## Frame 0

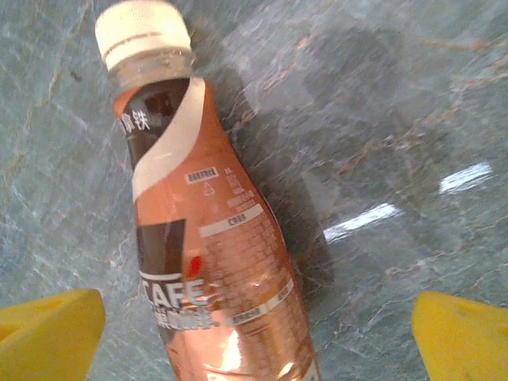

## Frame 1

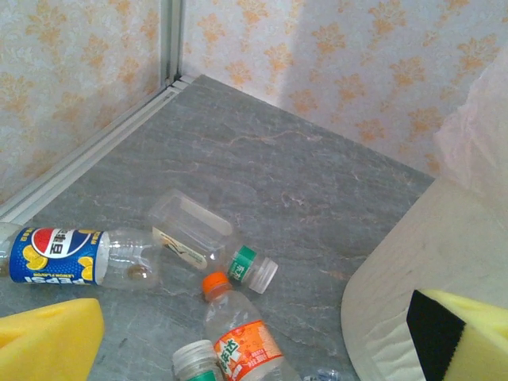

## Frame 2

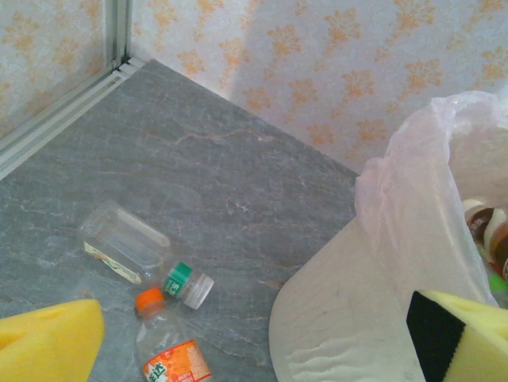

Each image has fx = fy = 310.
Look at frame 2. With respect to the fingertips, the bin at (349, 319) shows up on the right side of the frame.
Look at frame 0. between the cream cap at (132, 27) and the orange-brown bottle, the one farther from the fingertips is the cream cap.
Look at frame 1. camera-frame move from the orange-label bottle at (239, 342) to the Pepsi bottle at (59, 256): 17.6 cm left, 7.9 cm up and 1.0 cm forward
